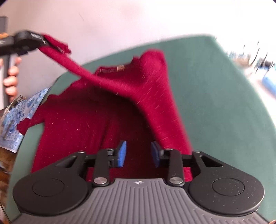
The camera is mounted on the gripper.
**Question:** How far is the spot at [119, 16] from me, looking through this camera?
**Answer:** 0.415 m

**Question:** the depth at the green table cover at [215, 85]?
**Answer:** 0.279 m

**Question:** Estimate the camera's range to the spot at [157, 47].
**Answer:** 0.508 m

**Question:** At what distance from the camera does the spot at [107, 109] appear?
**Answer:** 0.294 m

